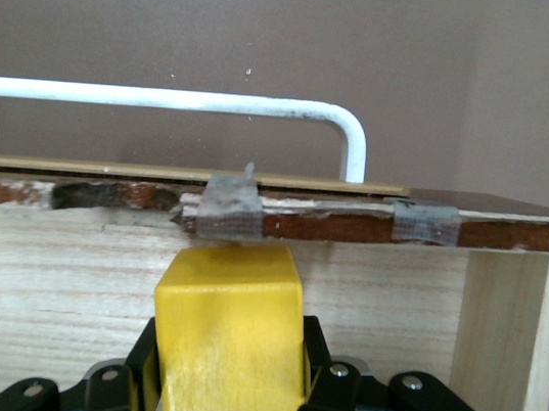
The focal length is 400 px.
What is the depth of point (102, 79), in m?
0.286
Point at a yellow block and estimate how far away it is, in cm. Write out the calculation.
Location: (228, 330)
Edge pixels: (156, 337), (303, 330)
Apparent span = √((303 - 156)² + (337 - 330)²) = 147 px
Physical span ≈ 5.1 cm
Depth = focal length · physical span / apparent span = 400 · 5.1 / 147 = 13.9 cm
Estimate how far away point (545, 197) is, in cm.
30.7
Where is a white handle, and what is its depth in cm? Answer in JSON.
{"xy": [149, 100], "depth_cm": 14.7}
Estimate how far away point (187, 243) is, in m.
0.182
